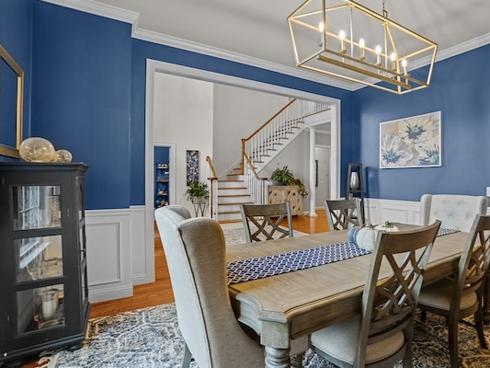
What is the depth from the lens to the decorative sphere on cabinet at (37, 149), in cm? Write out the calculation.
Edges: (19, 151), (56, 151)
Actual size parallel to the image plane ≈ 26.4 cm
Size in pixels = 56 - 19 = 37 px
Focal length ≈ 290 px
Distance from the camera = focal length × actual size / size in pixels = 290 × 26.4 / 37 = 206.9 cm
